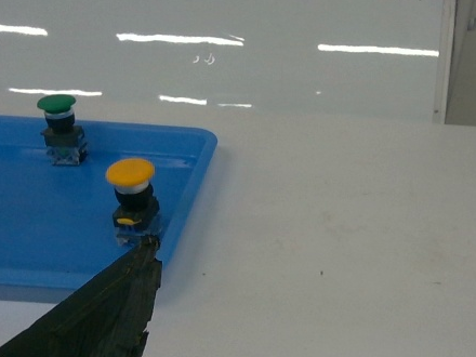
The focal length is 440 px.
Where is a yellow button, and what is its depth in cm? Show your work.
Position in the image: (130, 171)
Edges: (106, 172), (154, 172)
Apparent size = 154 - 106 = 48 px
Physical size ~ 3.9 cm
Depth = focal length * physical size / apparent size = 440 * 3.9 / 48 = 35.8 cm
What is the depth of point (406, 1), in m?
0.662
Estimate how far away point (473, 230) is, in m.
0.446
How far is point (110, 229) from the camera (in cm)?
40.8
